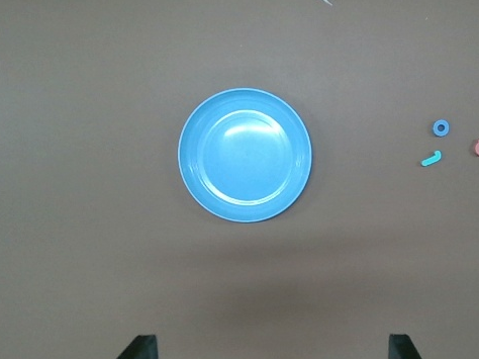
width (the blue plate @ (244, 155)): 201 millimetres
